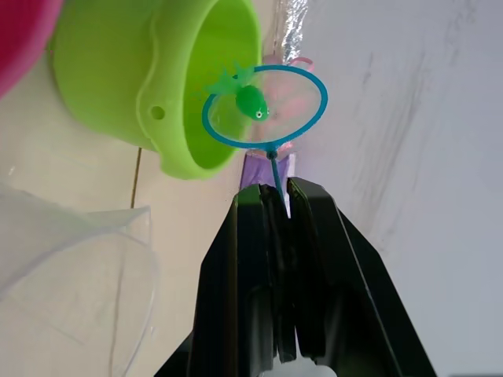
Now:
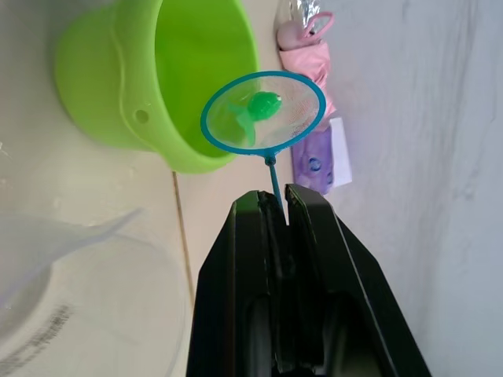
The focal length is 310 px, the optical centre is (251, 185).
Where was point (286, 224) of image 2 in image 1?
on the gripper
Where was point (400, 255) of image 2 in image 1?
hidden
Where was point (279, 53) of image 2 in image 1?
hidden
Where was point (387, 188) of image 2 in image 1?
hidden
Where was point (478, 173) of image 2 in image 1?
[389, 232]
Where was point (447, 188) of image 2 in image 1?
hidden
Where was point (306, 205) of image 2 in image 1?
on the gripper
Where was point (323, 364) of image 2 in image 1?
on the gripper
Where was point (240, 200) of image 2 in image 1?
on the gripper
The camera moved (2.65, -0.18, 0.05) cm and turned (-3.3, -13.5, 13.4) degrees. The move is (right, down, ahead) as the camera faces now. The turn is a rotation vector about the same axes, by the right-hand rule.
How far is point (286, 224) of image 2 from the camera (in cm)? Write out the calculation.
In image 1: it moves with the camera, so can't triangulate
Estimated depth ≈ 7.7 cm
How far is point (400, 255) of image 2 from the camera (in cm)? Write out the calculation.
In image 1: hidden, so can't triangulate
Estimated depth ≈ 72.6 cm
